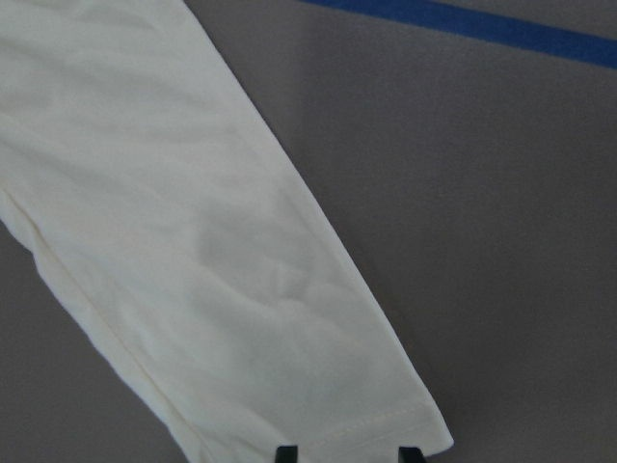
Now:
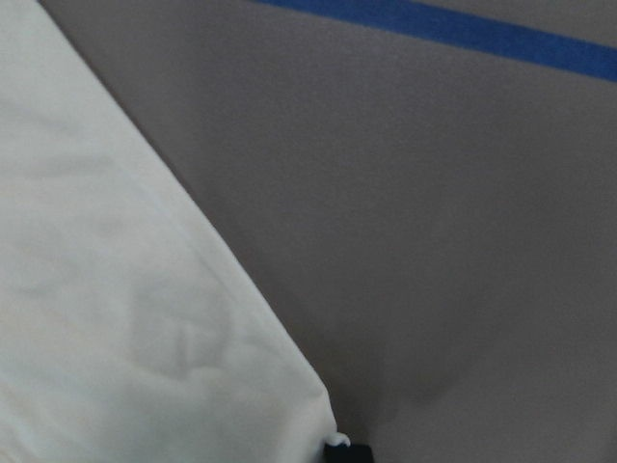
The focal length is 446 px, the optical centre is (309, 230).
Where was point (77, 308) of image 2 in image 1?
[198, 243]
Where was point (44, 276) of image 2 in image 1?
[176, 217]
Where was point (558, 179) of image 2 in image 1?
[603, 160]
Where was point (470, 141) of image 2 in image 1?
[524, 124]
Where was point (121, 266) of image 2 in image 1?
[234, 213]
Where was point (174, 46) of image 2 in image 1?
[287, 45]
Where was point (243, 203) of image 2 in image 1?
[331, 168]
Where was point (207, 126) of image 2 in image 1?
[308, 107]
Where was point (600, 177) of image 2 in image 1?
out of view
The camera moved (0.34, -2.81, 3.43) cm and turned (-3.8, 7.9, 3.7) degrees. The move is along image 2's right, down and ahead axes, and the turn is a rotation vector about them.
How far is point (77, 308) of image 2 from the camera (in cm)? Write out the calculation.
In image 1: (198, 243)
Lens distortion: small
Corrected for the turn = (198, 243) rotated by (3.8, -7.9, -3.7) degrees = (130, 223)
Parallax in y = 223 - 308 = -85 px
Pixels from centre = 223 - 230 = -7 px
Depth = (focal length · move down - pixels from centre · move ahead) / parallax = (446 · (-2.81) - (-7) · 3.43) / (-85) = (-1253.26 - (-24.01)) / (-85) = -1229.25 / (-85) = 14.5 cm
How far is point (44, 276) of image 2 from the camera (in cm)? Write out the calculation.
In image 1: (176, 217)
Lens distortion: small
Corrected for the turn = (176, 217) rotated by (3.8, -7.9, -3.7) degrees = (103, 197)
Parallax in y = 197 - 276 = -79 px
Pixels from centre = 197 - 230 = -33 px
Depth = (focal length · move down - pixels from centre · move ahead) / parallax = (446 · (-2.81) - (-33) · 3.43) / (-79) = (-1253.26 - (-113.19)) / (-79) = -1140.07 / (-79) = 14.4 cm
